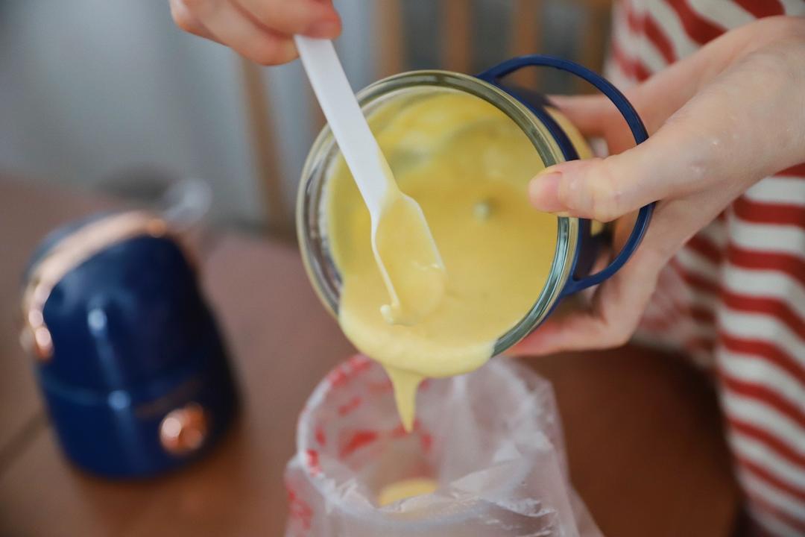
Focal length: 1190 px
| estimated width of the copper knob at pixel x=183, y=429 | 28 mm |
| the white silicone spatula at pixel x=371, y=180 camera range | 468 mm |
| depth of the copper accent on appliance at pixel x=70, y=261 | 591 mm |
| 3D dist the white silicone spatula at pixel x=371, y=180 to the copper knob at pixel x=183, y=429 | 205 mm |
